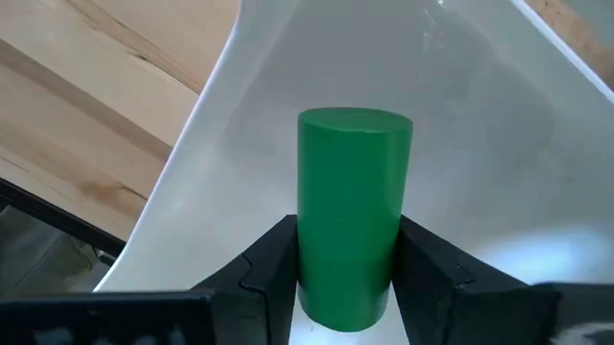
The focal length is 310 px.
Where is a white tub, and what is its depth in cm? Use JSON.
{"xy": [240, 105], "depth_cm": 14.5}
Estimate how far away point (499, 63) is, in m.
0.120
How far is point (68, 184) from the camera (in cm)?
18.6
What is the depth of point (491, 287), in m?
0.059
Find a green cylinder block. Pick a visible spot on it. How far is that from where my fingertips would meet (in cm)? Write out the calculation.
Where the fingertips would meet: pixel (343, 227), depth ≈ 10.9 cm
Green cylinder block: pixel (354, 200), depth ≈ 7.6 cm
Ahead = object depth - fingertip depth = 7.6 - 10.9 = -3.3 cm
Right of the fingertips ≈ 0.0 cm
Down from the fingertips ≈ -1.2 cm
Straight-line distance = √(ahead² + right² + down²) = √((-3.3)² + 0.0² + (-1.2)²) = 3.5 cm
